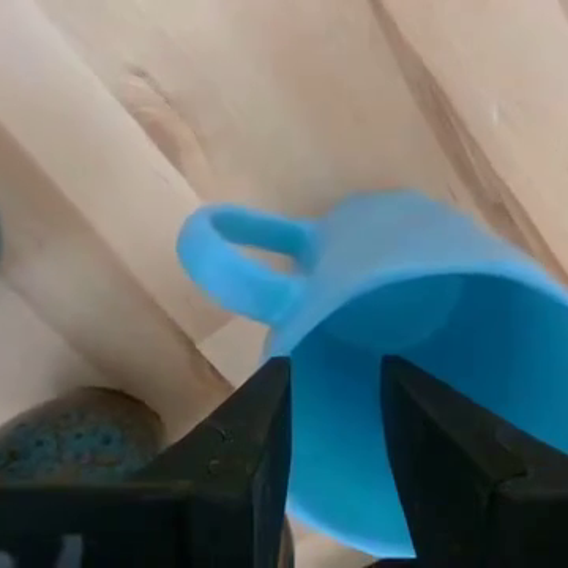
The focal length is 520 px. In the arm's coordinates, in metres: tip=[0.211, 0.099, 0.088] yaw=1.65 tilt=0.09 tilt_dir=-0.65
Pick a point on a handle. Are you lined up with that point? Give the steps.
Handle: at (245, 284)
Where the gripper would land: (336, 230)
Gap right in the image ≈ -0.023 m
Gap up in the image ≈ 0.014 m (as if seen from straight overhead; perspective puts the point's pixel below the landing spot)
Image right, in the arm's axes = (cos(yaw), sin(yaw)) = (cos(1.65), sin(1.65)) = (-0.079, 0.997)
Image up, in the arm's axes = (-sin(yaw), cos(yaw)) = (-0.997, -0.079)
Move = gap right * image right + gap up * image up = -0.023 * (-0.079, 0.997) + 0.014 * (-0.997, -0.079) = (-0.012, -0.024) m
Target = tip + move = (0.211, 0.099) + (-0.012, -0.024) = (0.199, 0.075) m
Length of the move = sqrt((-0.012)^2 + (-0.024)^2) = 0.027 m
Lined up (within 0.02 m)? 0.027 >= 0.02, so no
